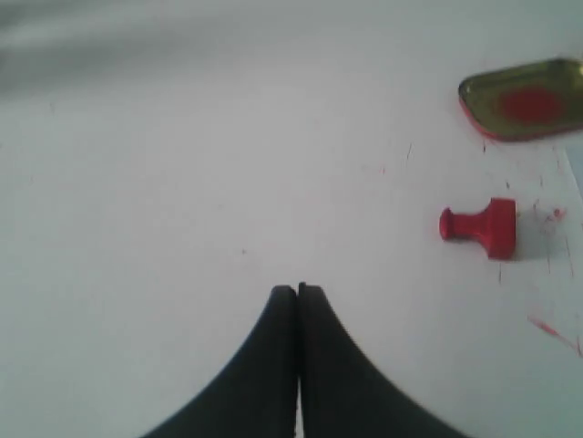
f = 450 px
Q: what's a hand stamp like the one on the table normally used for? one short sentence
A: It's used to press an inked mark or design onto paper.
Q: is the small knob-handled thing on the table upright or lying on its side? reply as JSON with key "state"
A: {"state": "lying on its side"}
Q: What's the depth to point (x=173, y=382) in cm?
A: 30.3 cm
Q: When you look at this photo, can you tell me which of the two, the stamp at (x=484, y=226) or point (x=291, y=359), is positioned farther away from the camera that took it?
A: the stamp at (x=484, y=226)
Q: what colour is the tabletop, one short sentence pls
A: The tabletop is white or pale grey.
